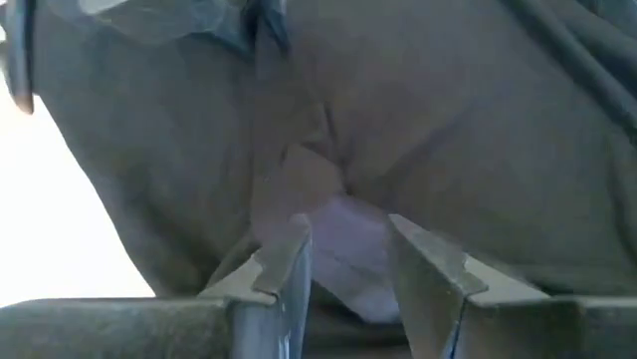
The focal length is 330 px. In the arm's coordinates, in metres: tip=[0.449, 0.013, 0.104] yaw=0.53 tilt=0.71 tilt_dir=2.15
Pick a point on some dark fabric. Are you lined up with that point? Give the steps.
Dark fabric: at (461, 98)
Going straight down, the gripper lands at: (340, 265)
Error right in the image ~ 0.093 m
Error up in the image ~ 0.122 m
Image right, in the arm's axes = (cos(yaw), sin(yaw)) = (cos(0.53), sin(0.53)) = (0.863, 0.506)
Image up, in the arm's axes = (-sin(yaw), cos(yaw)) = (-0.506, 0.863)
Move = error right * image right + error up * image up = 0.093 * (0.863, 0.506) + 0.122 * (-0.506, 0.863) = (0.019, 0.152) m
New position = tip + move = (0.449, 0.013) + (0.019, 0.152) = (0.468, 0.165) m
Length of the move = sqrt(0.019**2 + 0.152**2) = 0.153 m
Lined up (within 0.02 m)? 0.153 >= 0.02, so no
